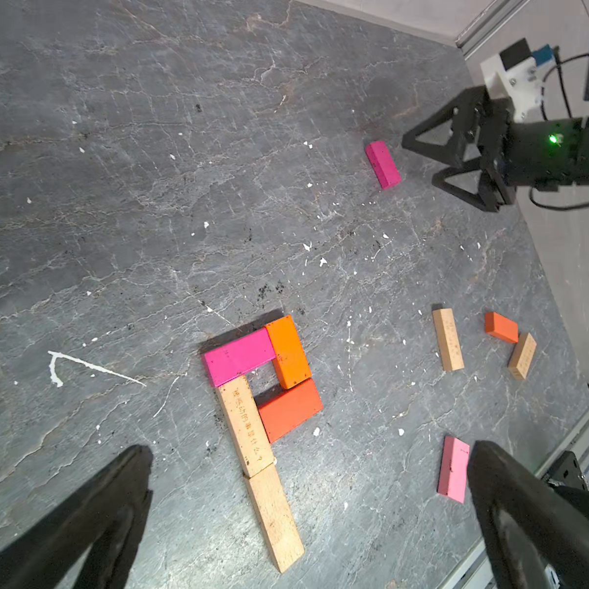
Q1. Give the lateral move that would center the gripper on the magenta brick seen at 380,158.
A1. right: 94 mm

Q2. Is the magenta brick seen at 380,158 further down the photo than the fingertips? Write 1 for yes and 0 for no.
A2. 0

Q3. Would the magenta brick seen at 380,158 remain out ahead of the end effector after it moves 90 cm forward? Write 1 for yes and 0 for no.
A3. 0

